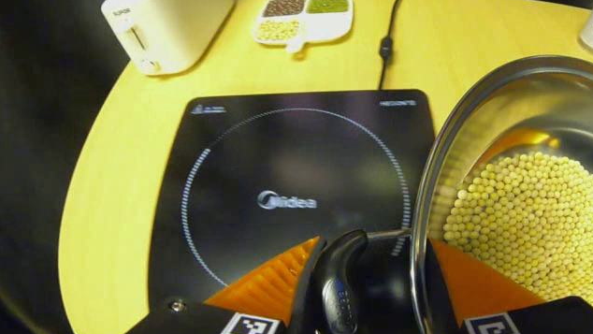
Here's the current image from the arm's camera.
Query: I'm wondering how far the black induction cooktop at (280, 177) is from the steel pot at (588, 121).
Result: Roughly 26.1 cm
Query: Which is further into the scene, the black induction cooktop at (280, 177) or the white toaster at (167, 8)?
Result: The white toaster
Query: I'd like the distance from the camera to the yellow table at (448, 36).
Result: Roughly 35.3 cm
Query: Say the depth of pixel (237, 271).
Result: Roughly 22.7 cm
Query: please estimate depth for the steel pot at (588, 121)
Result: Roughly 14.3 cm
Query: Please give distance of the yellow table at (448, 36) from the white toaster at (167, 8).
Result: Roughly 40.4 cm
